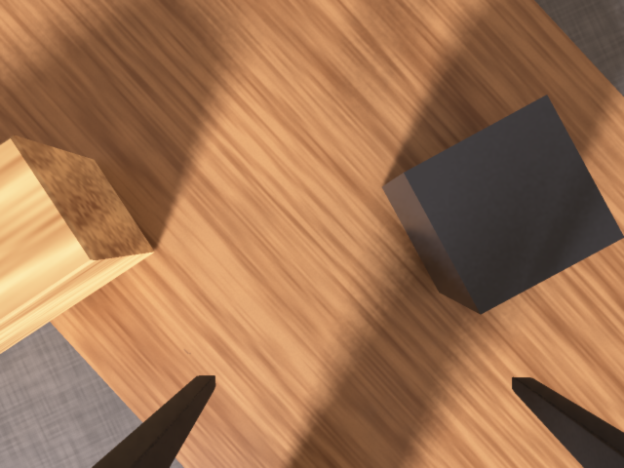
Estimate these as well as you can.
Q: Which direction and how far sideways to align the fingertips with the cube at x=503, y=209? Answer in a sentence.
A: It's 2.0 in to the right.
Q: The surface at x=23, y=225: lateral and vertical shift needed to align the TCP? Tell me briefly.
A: Just 4.5 in to the left and 1.9 in up.
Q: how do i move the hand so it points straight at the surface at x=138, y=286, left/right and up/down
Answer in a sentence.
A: The offset is 3.9 in to the left and 0.8 in up.
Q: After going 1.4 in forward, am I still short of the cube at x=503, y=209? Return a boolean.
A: false
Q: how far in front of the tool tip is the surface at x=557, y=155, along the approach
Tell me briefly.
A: Looks like 0.8 in.
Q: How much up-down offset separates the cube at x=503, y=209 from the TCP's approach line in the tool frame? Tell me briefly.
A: 2.1 in up in the tool frame.
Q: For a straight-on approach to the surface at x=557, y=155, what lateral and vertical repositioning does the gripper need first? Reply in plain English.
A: 2.7 in to the right and 2.9 in up, then it's aligned.
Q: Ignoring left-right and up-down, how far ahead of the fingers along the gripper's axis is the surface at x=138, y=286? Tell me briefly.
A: Close to 2.8 in.
